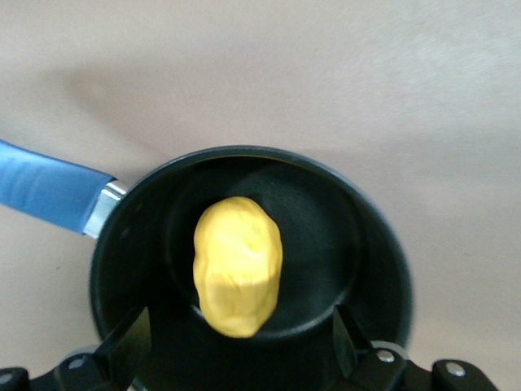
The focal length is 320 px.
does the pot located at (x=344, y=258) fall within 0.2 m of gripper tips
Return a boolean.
True
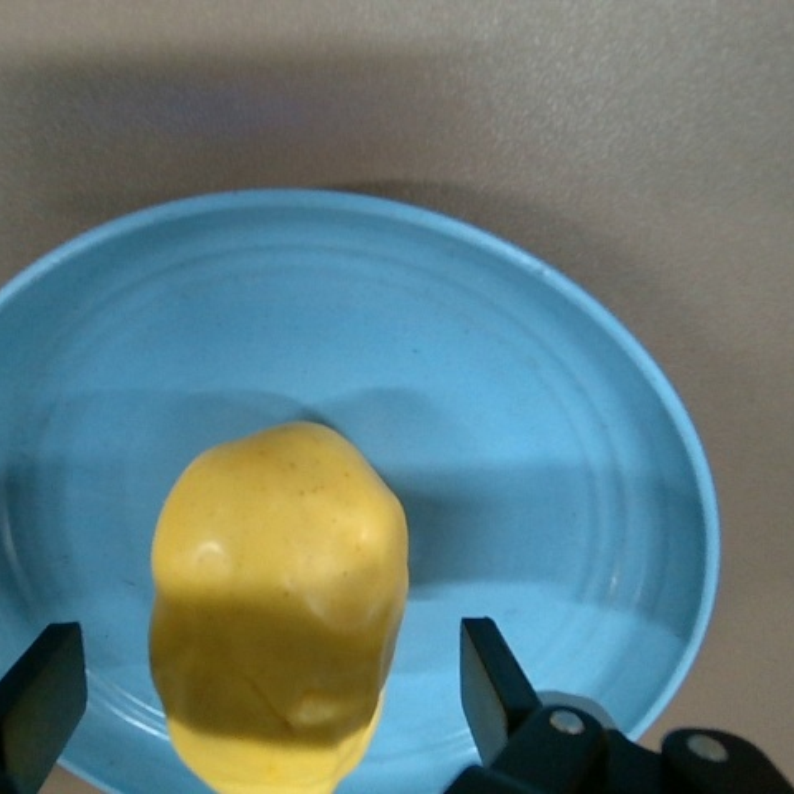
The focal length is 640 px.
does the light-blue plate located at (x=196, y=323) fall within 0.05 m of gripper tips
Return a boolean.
False
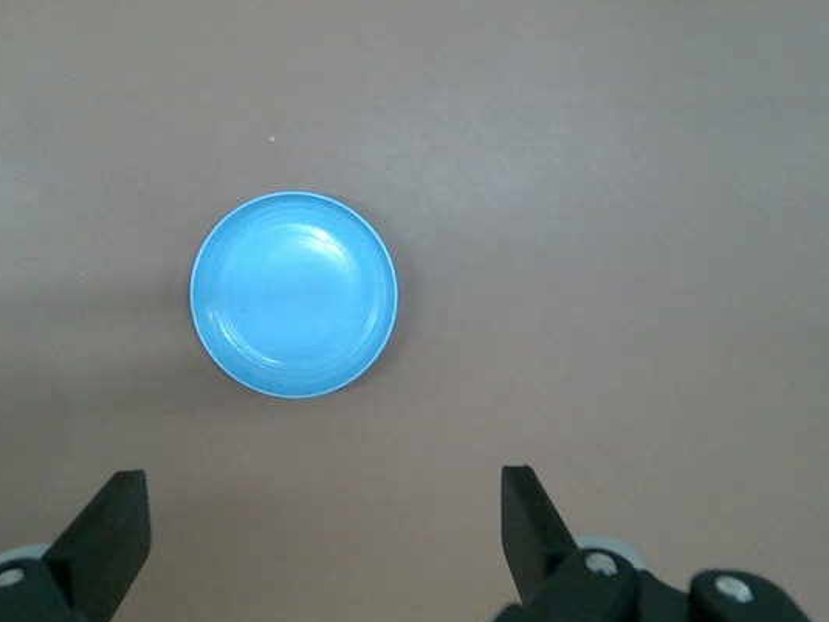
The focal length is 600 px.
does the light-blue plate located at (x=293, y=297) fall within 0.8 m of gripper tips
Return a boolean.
True
